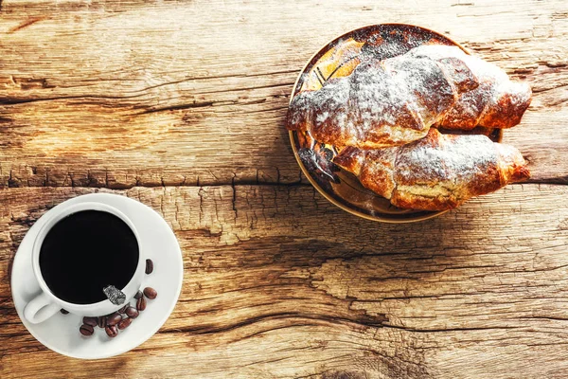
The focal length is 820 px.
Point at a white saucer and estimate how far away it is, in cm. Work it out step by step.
Location: (148, 318)
Edges: (32, 333), (178, 244)
Apparent span = √((178 - 32)² + (333 - 244)²) = 171 px
Physical span ≈ 14.9 cm
Depth = focal length × physical span / apparent span = 820 × 14.9 / 171 = 71.5 cm
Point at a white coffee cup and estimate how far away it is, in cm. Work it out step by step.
Location: (56, 303)
Edges: (36, 323), (119, 210)
Apparent span = √((119 - 36)² + (323 - 210)²) = 140 px
Physical span ≈ 11.6 cm
Depth = focal length × physical span / apparent span = 820 × 11.6 / 140 = 67.9 cm
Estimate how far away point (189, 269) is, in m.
0.78
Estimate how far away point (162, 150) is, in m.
0.79
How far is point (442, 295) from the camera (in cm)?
78.4
